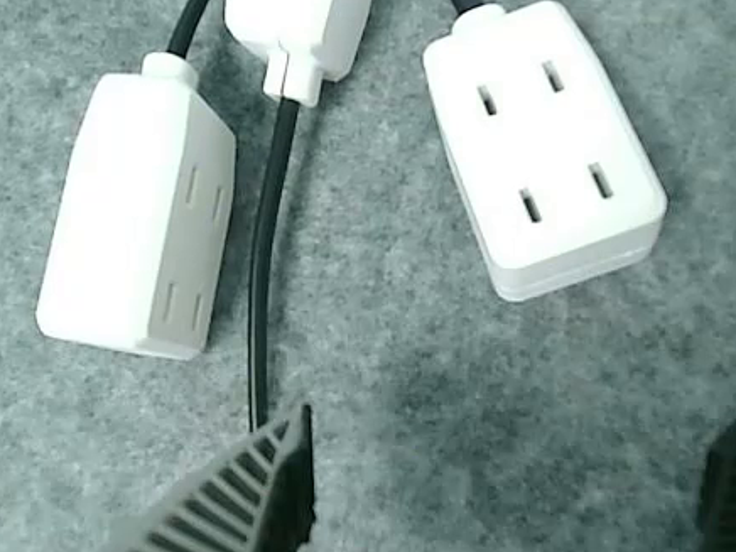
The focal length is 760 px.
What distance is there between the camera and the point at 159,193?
0.442 ft

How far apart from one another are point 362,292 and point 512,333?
0.031 m

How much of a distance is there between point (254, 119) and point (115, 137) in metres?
0.035

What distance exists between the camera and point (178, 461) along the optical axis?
156 mm

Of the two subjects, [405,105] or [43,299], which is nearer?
[43,299]

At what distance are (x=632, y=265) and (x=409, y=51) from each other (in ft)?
0.207

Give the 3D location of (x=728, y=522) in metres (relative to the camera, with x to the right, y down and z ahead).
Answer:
(0.045, 0.031, 0.094)

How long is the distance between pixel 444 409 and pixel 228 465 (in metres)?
0.054

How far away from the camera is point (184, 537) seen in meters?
0.093

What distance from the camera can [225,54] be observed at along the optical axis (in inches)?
6.58

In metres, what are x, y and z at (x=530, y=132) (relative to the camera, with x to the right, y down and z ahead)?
(0.028, -0.024, 0.129)

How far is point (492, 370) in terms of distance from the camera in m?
0.147

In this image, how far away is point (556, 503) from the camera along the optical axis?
0.465ft

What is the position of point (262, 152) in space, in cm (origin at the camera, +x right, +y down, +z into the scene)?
(-2.2, -2.6, 16.2)

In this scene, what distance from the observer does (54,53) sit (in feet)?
0.570

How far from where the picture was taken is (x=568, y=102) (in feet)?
0.426

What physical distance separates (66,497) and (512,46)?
125 millimetres

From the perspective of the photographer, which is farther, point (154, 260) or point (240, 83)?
point (240, 83)

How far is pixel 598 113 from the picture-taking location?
0.420ft

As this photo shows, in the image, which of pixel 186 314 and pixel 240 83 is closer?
pixel 186 314

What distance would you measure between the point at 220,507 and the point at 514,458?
66 mm
